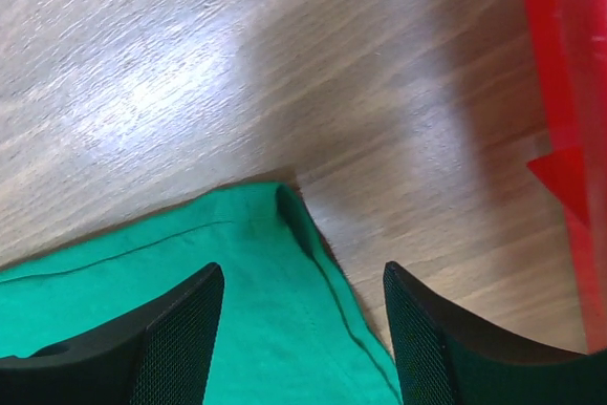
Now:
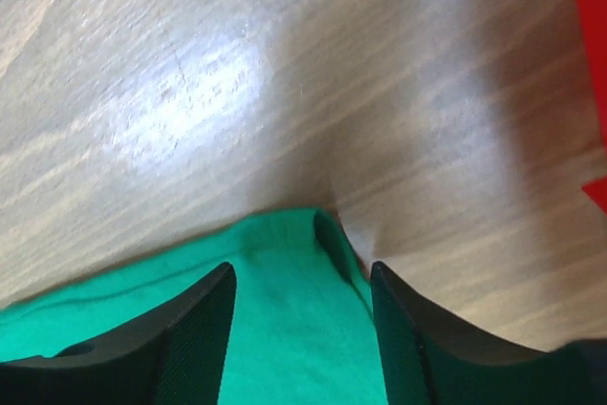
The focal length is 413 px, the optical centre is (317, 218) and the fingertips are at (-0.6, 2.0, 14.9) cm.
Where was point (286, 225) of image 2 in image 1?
[249, 200]
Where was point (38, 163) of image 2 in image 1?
out of view
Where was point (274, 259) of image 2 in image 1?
[237, 234]
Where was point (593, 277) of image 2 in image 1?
[539, 252]
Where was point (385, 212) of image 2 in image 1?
[345, 188]
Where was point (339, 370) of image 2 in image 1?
[301, 346]
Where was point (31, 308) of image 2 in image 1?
out of view
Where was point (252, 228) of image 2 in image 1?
[215, 203]
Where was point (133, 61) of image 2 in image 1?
[94, 29]
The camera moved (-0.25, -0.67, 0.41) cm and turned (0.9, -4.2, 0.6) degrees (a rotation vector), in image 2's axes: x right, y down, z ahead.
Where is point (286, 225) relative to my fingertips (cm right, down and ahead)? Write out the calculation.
Match in image 1: (249, 200)
Lens distortion: small
Without the rotation = (249, 200) rotated by (-0.9, 4.2, -0.6) degrees = (280, 207)
Disparity in y = 207 − 225 = -18 px
Pixels from centre = 207 − 218 = -11 px
Depth = (focal length × move down − pixels from centre × move ahead) / disparity = (413 × (-0.67) − (-11) × 0.41) / (-18) = (-276.71 − (-4.51)) / (-18) = -272.2 / (-18) = 15.1 cm
Right of the camera = (x − centre x) × depth / focal length = (286 − 317) × 15.1 / 413 = -1.1 cm
Down from the camera = (y − centre y) × depth / focal length = (225 − 218) × 15.1 / 413 = 0.3 cm
From the fingertips = (right, down, depth) − fingertips = (-1.1, 0.3, 15.1) − (-0.6, 2.0, 14.9) = (-0.5, -1.7, 0.2) cm
Between the fingers? maybe
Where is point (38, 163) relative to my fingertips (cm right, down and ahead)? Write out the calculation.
Match in image 1: out of view, so can't triangulate
Depth ≈ 15.3 cm
Right of the camera ≈ -10.5 cm
Down from the camera ≈ -2.1 cm
From the fingertips = (right, down, depth) − fingertips = (-10.5, -2.1, 15.3) − (-0.6, 2.0, 14.9) = (-9.9, -4.1, 0.4) cm
Between the fingers? no
